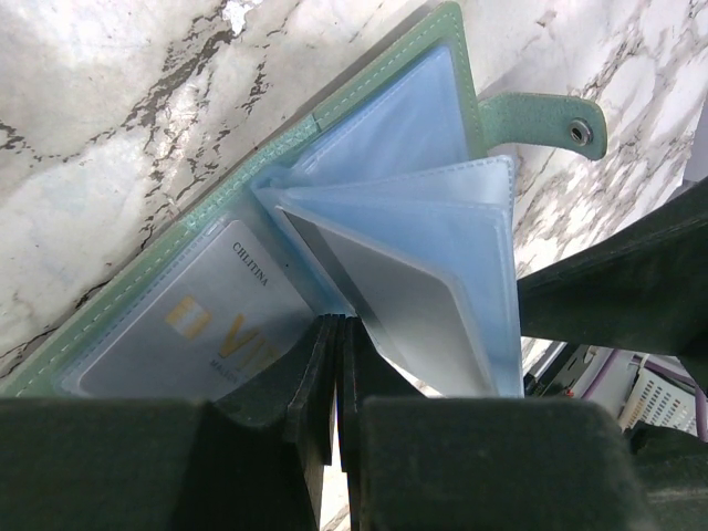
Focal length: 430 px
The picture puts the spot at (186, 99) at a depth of 9.7 centimetres.
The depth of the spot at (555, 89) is 20.1 centimetres.
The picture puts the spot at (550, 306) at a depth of 13.8 centimetres.
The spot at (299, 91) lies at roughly 11.5 centimetres from the camera.
